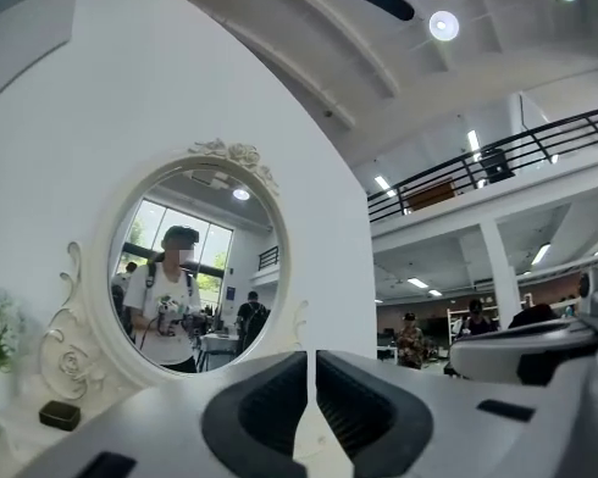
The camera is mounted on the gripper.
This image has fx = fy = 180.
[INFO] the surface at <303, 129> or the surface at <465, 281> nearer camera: the surface at <303, 129>
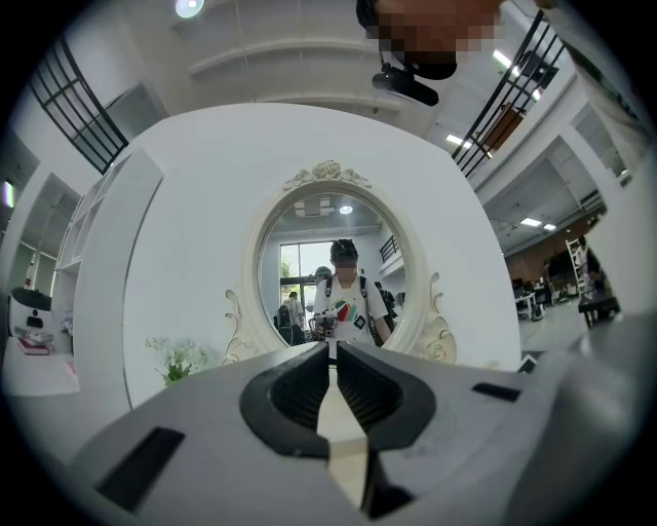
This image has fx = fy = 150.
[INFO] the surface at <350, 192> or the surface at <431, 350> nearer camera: the surface at <431, 350>
